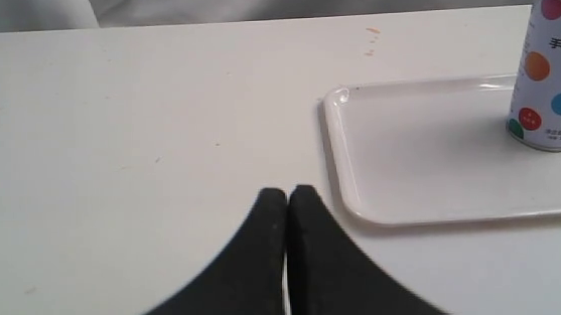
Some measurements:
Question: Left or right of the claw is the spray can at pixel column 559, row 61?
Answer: Right

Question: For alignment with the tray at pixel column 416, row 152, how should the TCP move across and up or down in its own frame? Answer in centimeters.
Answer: 11.4 cm to the right, 11.3 cm down

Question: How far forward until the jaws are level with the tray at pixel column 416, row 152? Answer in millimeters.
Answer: 287 mm

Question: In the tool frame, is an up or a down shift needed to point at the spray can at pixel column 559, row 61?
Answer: Down

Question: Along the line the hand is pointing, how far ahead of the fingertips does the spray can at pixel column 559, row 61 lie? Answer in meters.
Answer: 0.268 m

